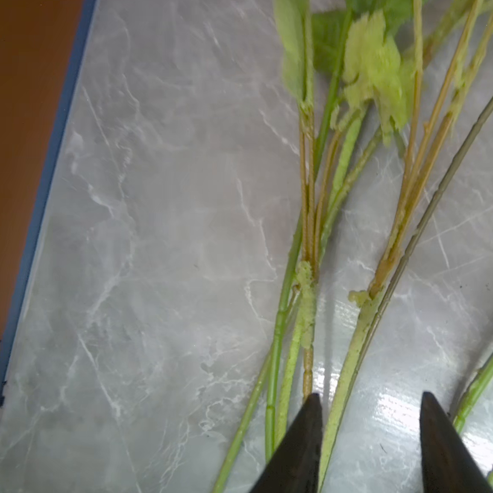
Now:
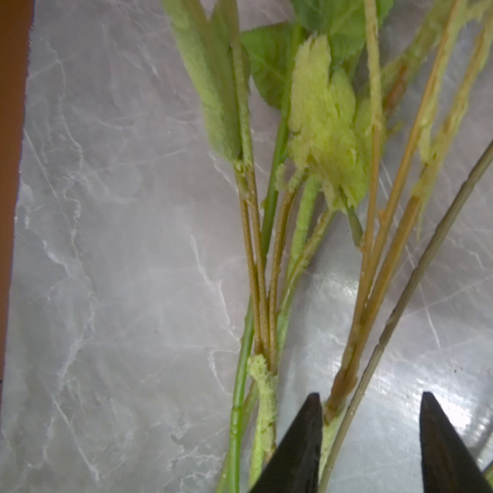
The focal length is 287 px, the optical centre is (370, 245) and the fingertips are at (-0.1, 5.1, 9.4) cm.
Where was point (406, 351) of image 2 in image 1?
[421, 272]
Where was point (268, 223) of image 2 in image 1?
[318, 157]
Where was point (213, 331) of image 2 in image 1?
[252, 262]
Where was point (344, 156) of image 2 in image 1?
[392, 94]
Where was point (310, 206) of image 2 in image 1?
[351, 147]
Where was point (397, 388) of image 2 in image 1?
[413, 304]
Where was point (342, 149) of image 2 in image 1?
[392, 88]
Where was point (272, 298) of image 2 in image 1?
[319, 215]
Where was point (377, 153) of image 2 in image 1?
[418, 88]
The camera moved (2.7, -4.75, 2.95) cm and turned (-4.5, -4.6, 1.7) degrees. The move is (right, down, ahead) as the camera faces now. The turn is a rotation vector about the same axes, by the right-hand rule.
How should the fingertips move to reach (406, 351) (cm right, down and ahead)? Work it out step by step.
Same point in image 1: (421, 272)
Lens distortion: small
Without the rotation = (421, 272) rotated by (4.5, 4.6, -1.7) degrees = (445, 248)
Shift in y = 248 - 351 = -103 px
Pixels from centre = 248 - 245 = 3 px
Depth = (focal length * move down - pixels from centre * move ahead) / shift = (287 * (-4.75) - 3 * 2.95) / (-103) = (-1363.25 - 8.85) / (-103) = -1372.1 / (-103) = 13.3 cm
Right of the camera ≈ 1.6 cm
Down from the camera ≈ 4.6 cm
From the fingertips = (right, down, depth) - fingertips = (1.6, 4.6, 13.3) - (-0.1, 5.1, 9.4) = (1.7, -0.5, 3.9) cm
Would closing now pinch that exact spot? no
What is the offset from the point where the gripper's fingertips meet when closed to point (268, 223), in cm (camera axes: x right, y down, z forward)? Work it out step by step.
Same point in image 1: (318, 157)
Lens distortion: small
Without the rotation = (318, 157) rotated by (4.5, 4.6, -1.7) degrees = (337, 134)
Shift in y = 134 - 223 = -89 px
Pixels from centre = 134 - 245 = -111 px
Depth = (focal length * move down - pixels from centre * move ahead) / shift = (287 * (-4.75) - (-111) * 2.95) / (-89) = (-1363.25 - (-327.45)) / (-89) = -1035.8 / (-89) = 11.6 cm
Right of the camera = (x - centre x) * depth / focal length = (268 - 370) * 11.6 / 287 = -4.1 cm
Down from the camera = (y - centre y) * depth / focal length = (223 - 245) * 11.6 / 287 = -0.9 cm
From the fingertips = (right, down, depth) - fingertips = (-4.1, -0.9, 11.6) - (-0.1, 5.1, 9.4) = (-4.0, -6.0, 2.2) cm
Would closing now pinch that exact spot? no
